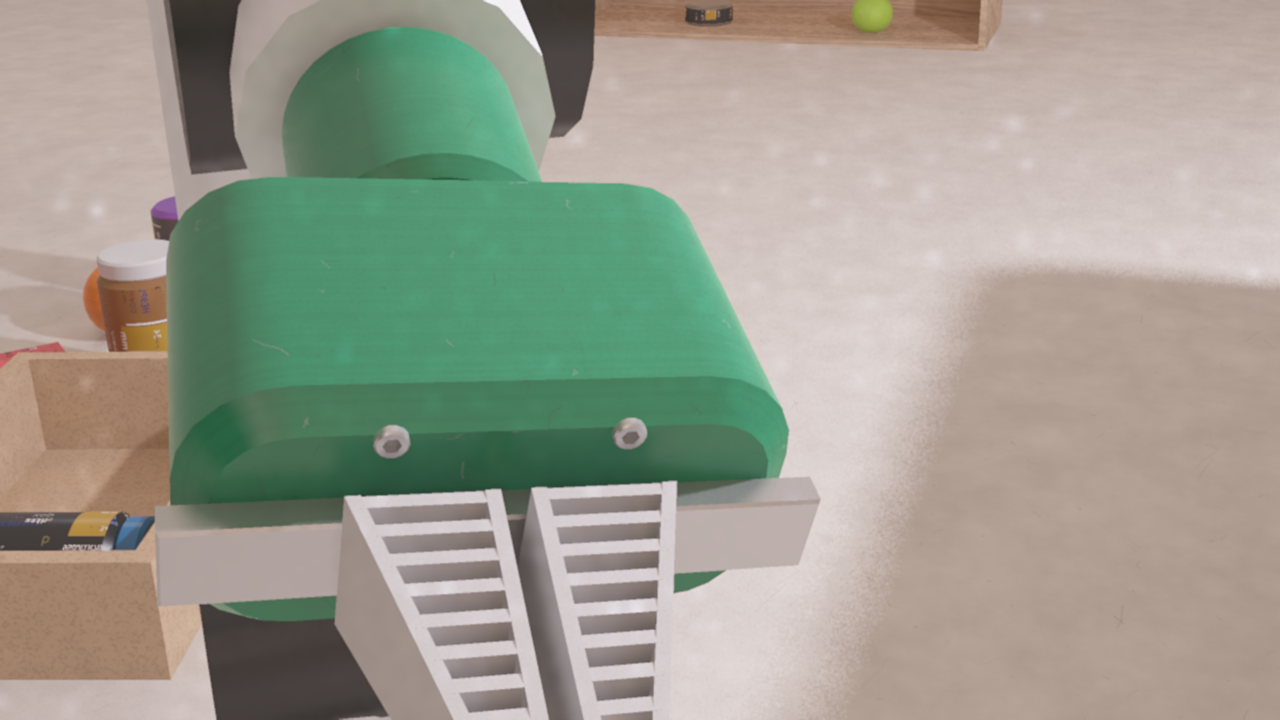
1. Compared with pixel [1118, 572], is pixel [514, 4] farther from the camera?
No.
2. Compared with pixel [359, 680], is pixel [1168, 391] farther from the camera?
Yes.
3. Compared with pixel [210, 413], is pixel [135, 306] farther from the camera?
Yes.
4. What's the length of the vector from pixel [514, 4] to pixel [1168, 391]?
Around 0.956m, point to point.
